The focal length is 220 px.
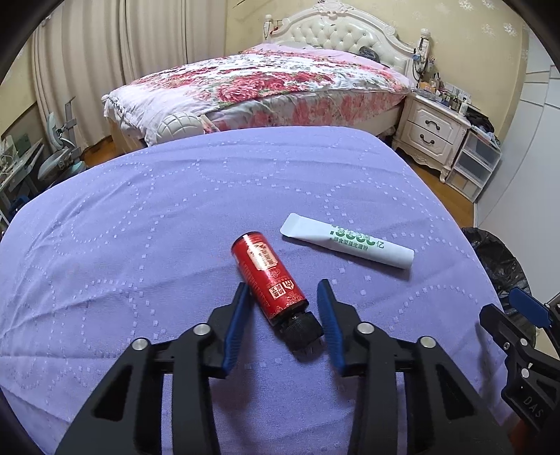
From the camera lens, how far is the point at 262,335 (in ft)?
0.359

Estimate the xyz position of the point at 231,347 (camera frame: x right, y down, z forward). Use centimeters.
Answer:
(-1.9, 4.2, 7.2)

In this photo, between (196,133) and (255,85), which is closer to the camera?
(196,133)

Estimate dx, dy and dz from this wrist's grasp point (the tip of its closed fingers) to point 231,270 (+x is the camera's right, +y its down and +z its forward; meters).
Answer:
(-0.033, -0.012, 0.004)

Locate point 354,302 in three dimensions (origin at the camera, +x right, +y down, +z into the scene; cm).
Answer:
(4.4, 4.1, 12.3)

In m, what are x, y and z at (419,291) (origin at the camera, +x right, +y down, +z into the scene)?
(0.096, 0.040, 0.125)

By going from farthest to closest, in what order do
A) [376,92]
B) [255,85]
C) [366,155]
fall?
[376,92], [255,85], [366,155]

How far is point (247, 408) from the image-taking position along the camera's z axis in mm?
82

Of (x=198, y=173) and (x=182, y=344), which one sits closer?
(x=182, y=344)

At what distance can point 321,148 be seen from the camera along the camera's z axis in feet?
0.768

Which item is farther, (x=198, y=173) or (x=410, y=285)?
(x=198, y=173)

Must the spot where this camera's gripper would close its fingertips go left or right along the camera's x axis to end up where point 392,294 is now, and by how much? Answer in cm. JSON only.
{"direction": "right", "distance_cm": 7.3}

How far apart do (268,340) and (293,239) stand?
0.234 feet

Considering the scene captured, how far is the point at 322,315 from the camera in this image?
10.1 cm

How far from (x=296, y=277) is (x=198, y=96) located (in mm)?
455

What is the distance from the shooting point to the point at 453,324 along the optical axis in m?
0.106

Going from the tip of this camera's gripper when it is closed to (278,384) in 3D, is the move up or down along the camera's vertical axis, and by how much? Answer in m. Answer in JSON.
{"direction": "down", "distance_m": 0.043}

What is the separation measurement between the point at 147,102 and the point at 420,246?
614mm

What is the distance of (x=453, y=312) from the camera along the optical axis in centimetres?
11.2

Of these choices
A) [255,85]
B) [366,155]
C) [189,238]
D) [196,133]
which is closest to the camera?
[189,238]

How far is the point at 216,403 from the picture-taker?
83mm

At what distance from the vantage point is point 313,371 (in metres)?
0.097

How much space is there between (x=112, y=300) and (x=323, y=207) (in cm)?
17.9

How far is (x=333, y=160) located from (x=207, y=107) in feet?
1.060

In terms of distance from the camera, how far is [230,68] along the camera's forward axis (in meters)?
0.703

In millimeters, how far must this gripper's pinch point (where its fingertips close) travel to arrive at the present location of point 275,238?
39

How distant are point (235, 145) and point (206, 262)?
6.22 inches
